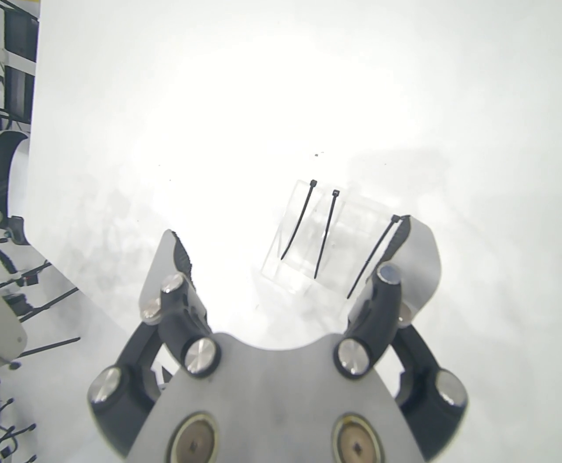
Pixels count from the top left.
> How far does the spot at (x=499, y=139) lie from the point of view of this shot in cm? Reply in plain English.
Depth: 14.1 cm.
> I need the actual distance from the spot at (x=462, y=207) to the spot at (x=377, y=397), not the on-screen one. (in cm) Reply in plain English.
I'd say 16.1 cm.
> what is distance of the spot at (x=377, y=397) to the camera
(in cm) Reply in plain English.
About 5.0 cm from the camera.
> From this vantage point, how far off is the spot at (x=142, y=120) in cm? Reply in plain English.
Roughly 25.5 cm.
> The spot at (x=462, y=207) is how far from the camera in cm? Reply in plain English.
15.4 cm from the camera.
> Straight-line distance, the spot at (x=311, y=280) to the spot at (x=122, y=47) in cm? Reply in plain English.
My estimate is 37.3 cm.
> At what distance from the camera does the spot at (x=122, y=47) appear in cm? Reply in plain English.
Somewhere near 24.9 cm.
